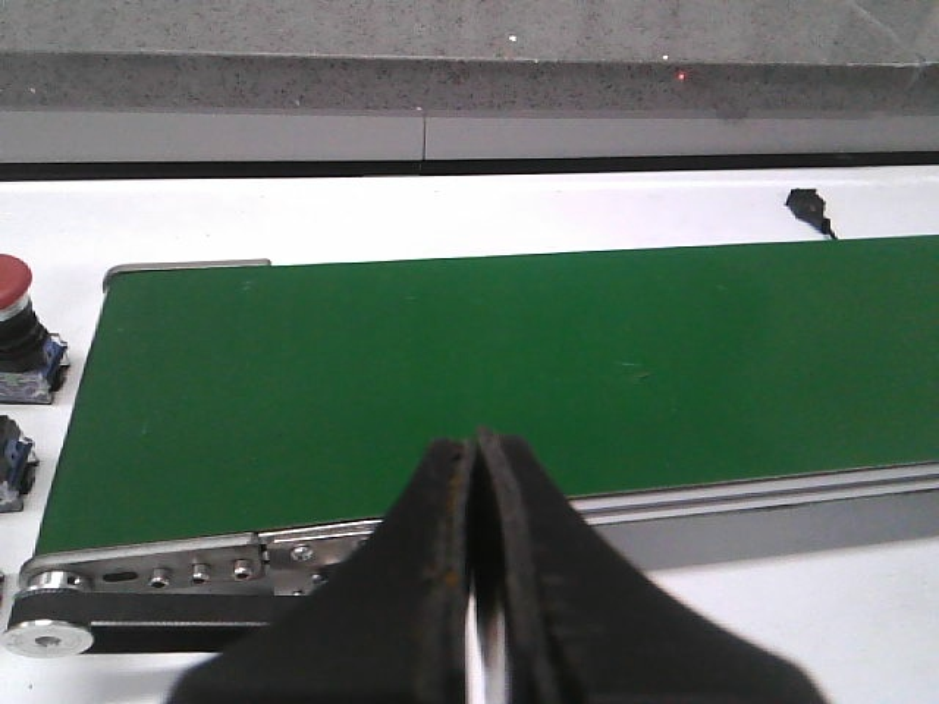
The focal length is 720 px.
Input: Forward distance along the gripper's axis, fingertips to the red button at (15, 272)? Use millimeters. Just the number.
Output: 239
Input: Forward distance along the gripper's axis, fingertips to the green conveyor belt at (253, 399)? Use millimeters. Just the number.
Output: 185
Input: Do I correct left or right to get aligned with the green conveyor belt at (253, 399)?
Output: left
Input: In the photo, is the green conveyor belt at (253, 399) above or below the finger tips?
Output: Above
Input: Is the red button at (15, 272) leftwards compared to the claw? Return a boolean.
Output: True
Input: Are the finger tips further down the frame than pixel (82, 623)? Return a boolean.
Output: False
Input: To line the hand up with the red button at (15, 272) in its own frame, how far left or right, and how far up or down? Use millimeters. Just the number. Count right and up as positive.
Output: -212, -27
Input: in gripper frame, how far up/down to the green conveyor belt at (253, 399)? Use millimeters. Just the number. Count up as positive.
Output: -69
